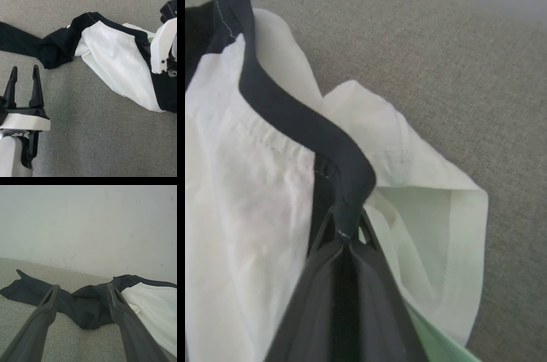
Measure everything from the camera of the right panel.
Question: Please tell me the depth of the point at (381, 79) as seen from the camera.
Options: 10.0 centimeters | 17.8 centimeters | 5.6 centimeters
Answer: 17.8 centimeters

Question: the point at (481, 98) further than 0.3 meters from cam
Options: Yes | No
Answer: No

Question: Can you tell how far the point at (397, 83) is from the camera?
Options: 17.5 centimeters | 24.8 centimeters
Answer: 17.5 centimeters

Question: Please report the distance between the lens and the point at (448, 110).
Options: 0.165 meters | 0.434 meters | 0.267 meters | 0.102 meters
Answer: 0.165 meters

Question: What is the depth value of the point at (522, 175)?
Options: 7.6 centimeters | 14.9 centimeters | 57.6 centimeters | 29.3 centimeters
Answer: 14.9 centimeters

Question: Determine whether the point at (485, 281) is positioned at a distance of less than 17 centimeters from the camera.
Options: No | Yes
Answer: Yes

